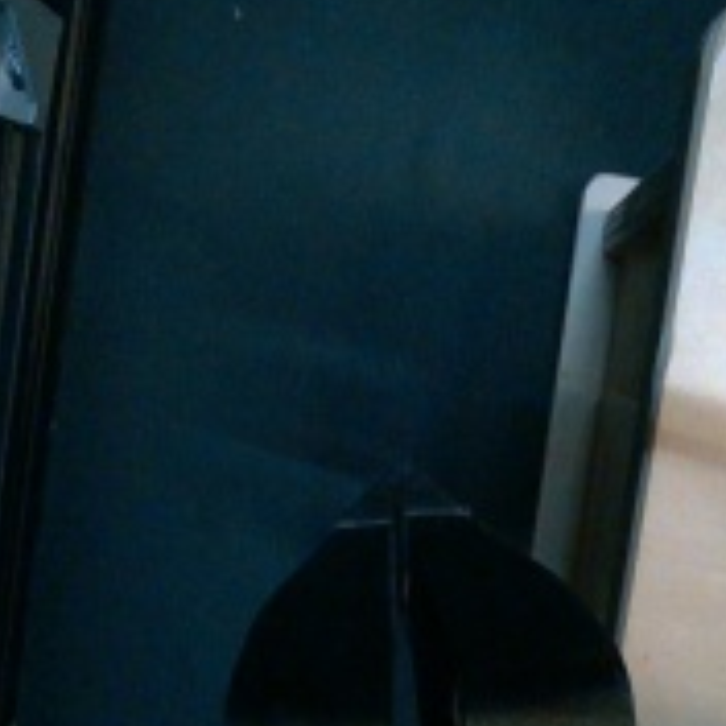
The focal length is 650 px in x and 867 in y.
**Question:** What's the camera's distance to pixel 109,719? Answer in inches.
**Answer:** 7.9 inches

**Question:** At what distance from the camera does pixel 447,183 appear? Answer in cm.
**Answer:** 18.0 centimetres

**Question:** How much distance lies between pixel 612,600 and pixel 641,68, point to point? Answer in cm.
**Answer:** 12.1 centimetres

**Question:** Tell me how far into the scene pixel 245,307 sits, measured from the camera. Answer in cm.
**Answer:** 18.8 centimetres

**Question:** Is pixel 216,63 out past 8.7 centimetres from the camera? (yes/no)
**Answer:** Yes

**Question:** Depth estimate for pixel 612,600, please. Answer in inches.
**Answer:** 3.7 inches

